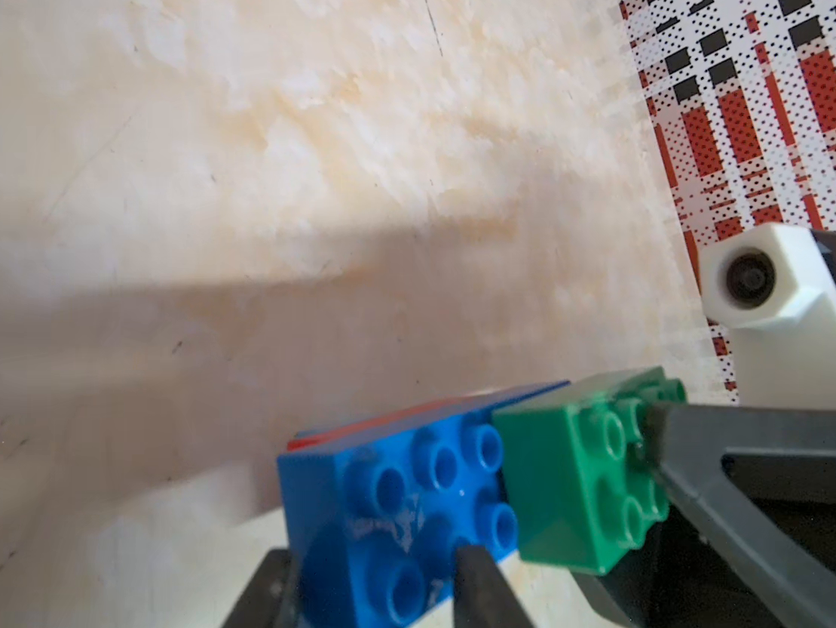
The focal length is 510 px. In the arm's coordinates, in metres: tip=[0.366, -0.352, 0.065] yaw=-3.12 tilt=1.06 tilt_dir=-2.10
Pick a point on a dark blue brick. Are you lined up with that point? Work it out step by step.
Dark blue brick: pixel (393, 513)
Where the gripper would land if it went straight down: (372, 573)
Offset right in the image ≈ -0.003 m
Offset up in the image ≈ 0.010 m
Image right, in the arm's axes = (cos(yaw), sin(yaw)) = (cos(-3.12), sin(-3.12)) = (-1.000, -0.022)
Image up, in the arm's axes = (-sin(yaw), cos(yaw)) = (0.022, -1.000)
Move = offset right · image right + offset up · image up = -0.003 · (-1.000, -0.022) + 0.010 · (0.022, -1.000) = (0.003, -0.010) m
Goal = tip + move = (0.366, -0.352) + (0.003, -0.010) = (0.369, -0.362) m
Distance to move = √(0.003² + (-0.010)²) = 0.010 m
Lined up (within 0.02 m)? 0.010 < 0.02, so yes
